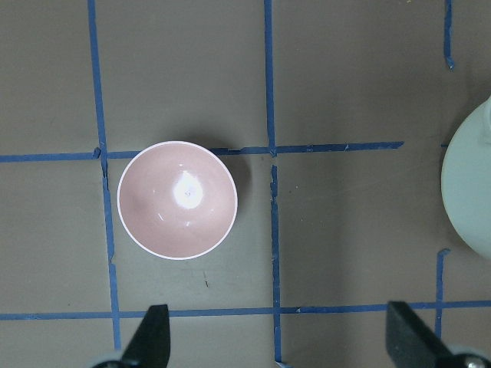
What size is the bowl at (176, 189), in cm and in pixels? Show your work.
Real span ≈ 14.9 cm
Edge pixels: (117, 200), (237, 200)
Span in the image = 237 − 117 = 120 px
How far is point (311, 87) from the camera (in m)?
0.490
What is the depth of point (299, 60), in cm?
48.7
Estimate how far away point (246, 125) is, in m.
0.497
